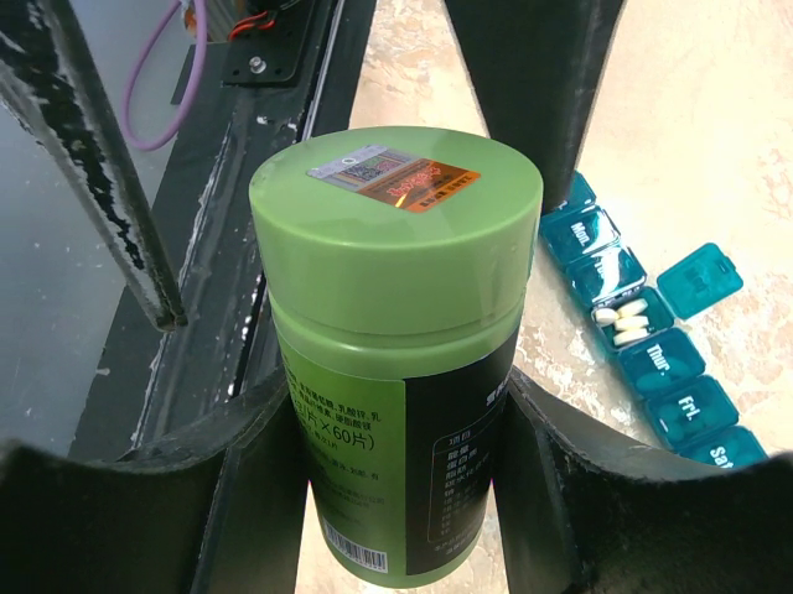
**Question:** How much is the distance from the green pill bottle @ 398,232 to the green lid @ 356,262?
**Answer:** 0.007 m

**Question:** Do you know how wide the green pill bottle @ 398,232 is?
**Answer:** 0.043 m

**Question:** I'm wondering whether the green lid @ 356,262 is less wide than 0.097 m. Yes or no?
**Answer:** yes

